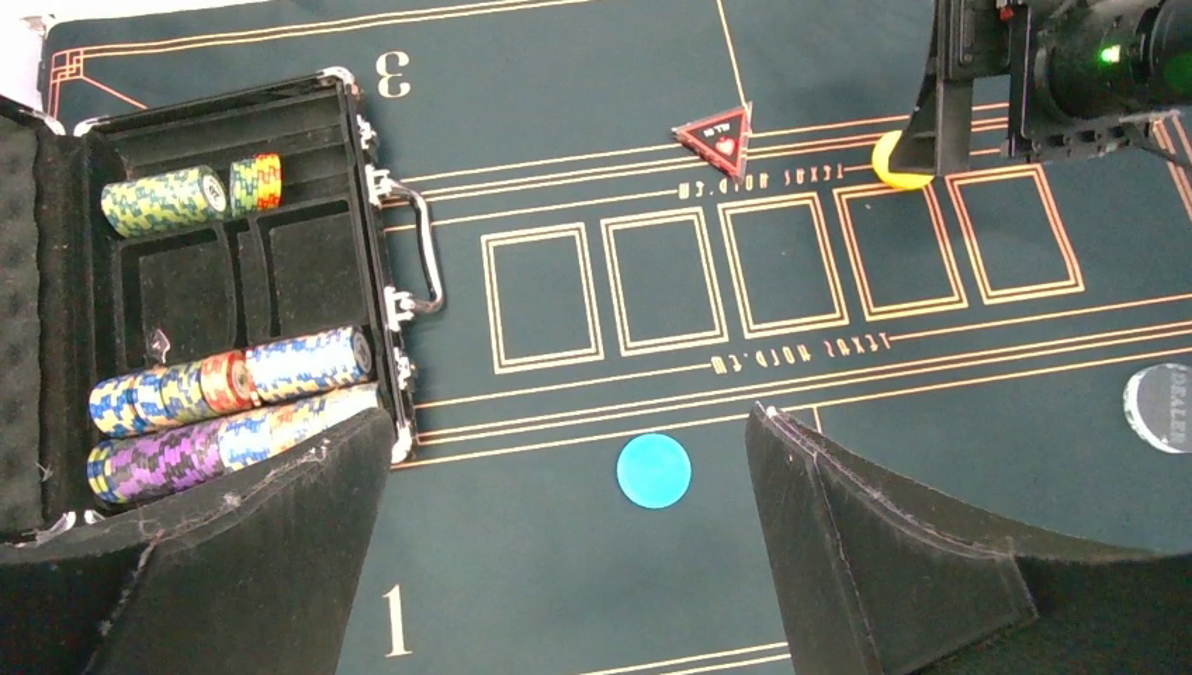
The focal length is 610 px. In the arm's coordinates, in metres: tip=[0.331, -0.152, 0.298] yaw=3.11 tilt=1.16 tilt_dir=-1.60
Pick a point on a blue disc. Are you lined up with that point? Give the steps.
Blue disc: pixel (655, 470)
Spot straight below the gripper: (587, 487)
Error right in the picture ≈ 0.048 m
Error up in the picture ≈ 0.012 m
Picture right, in the arm's axes = (cos(yaw), sin(yaw)) = (cos(3.11), sin(3.11)) = (-1.000, 0.032)
Picture up, in the arm's axes = (-sin(yaw), cos(yaw)) = (-0.032, -1.000)
Move = error right × picture right + error up × picture up = 0.048 × (-1.000, 0.032) + 0.012 × (-0.032, -1.000) = (-0.048, -0.010) m
Target = tip + move = (0.331, -0.152) + (-0.048, -0.010) = (0.283, -0.162) m
Distance to move = √((-0.048)² + (-0.010)²) = 0.049 m
Lined up (within 0.02 m)? 0.049 ≥ 0.02, so no
